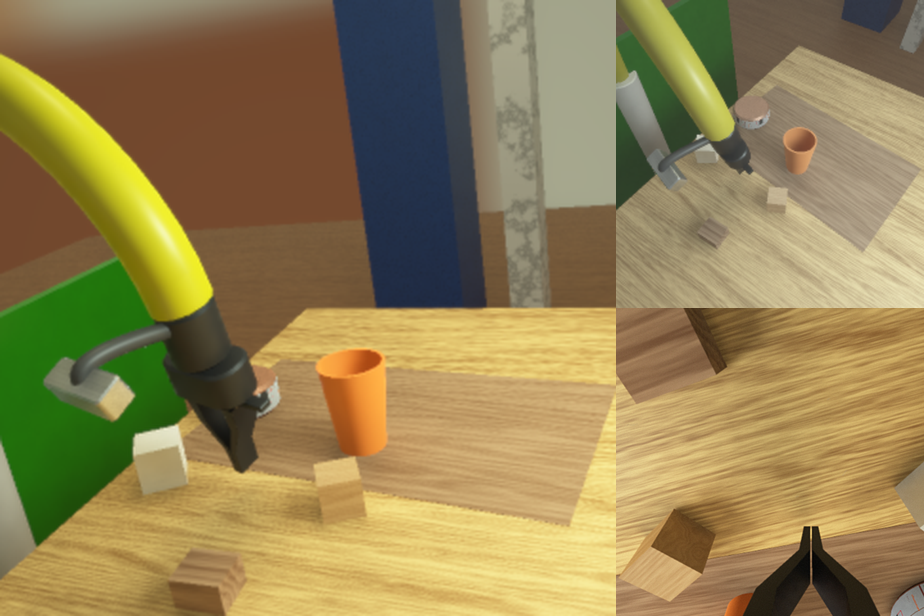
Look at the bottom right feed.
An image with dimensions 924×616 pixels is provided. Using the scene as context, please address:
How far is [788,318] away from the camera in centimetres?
13.7

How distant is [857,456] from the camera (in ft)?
0.559

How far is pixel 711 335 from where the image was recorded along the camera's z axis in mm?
141

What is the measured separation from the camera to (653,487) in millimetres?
192

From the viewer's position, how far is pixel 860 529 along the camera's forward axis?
0.200 meters

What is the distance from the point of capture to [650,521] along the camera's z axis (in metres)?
0.206

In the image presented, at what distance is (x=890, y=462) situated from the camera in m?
0.171

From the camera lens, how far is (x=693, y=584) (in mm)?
236

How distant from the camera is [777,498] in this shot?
0.190 m
